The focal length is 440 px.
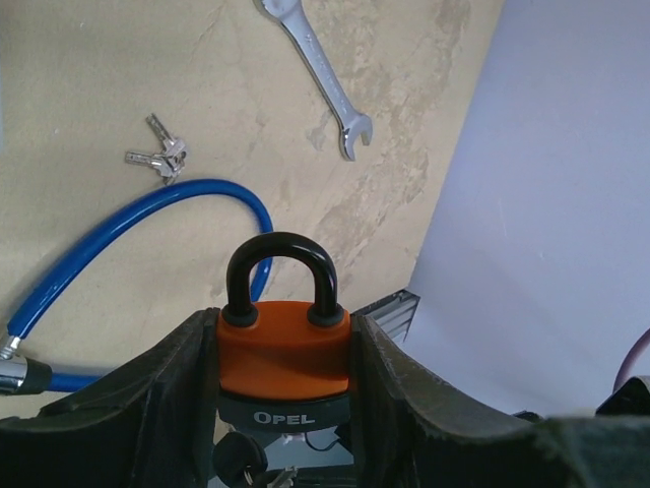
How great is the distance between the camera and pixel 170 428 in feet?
0.270

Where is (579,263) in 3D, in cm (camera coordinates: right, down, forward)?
(37.9, 3.0, 65.9)

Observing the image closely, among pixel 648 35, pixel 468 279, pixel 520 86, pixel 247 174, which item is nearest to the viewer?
pixel 247 174

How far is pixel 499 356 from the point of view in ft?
2.455

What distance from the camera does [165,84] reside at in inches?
10.79

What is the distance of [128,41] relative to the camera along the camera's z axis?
246 mm

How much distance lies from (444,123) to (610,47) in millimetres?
239

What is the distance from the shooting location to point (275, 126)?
0.366 m

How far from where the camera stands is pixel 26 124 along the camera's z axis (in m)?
0.222

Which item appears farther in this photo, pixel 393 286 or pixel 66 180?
pixel 393 286

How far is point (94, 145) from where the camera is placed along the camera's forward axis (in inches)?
10.01

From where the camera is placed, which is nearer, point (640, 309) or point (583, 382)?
point (640, 309)

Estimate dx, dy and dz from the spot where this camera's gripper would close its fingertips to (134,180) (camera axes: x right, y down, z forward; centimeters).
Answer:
(-11.3, -6.7, 13.6)

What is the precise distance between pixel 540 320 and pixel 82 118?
69.3 centimetres

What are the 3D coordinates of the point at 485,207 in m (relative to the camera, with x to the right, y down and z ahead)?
(0.264, -0.059, 0.728)

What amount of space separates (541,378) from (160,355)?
2.472 feet

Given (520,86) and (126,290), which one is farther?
(520,86)

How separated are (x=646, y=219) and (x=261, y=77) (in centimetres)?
56.4

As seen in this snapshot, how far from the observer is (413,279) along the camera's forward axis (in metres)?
0.823

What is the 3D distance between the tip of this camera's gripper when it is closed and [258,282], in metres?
0.279

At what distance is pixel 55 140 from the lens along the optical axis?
9.27 inches

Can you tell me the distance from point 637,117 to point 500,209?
21.4 cm

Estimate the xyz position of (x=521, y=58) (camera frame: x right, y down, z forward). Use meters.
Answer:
(0.296, -0.280, 0.667)

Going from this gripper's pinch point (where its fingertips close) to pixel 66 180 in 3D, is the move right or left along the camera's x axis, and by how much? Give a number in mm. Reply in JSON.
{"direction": "left", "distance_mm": 139}

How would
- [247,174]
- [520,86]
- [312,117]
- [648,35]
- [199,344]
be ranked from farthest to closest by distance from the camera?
[520,86] → [648,35] → [312,117] → [247,174] → [199,344]

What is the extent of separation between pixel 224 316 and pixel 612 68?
68.5 cm

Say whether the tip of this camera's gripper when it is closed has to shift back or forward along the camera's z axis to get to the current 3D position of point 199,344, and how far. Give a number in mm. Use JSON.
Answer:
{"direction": "back", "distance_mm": 41}
